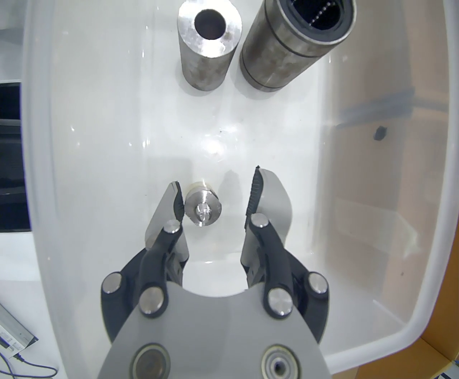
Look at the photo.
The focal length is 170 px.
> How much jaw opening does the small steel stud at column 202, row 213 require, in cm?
Maybe 2.7 cm.
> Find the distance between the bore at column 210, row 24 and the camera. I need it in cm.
I'd estimate 9.9 cm.
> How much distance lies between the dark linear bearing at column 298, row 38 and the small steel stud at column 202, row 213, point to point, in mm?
I get 112 mm.
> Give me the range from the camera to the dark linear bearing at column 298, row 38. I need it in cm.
8.4 cm or so.
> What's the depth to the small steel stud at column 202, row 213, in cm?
Close to 11.1 cm.
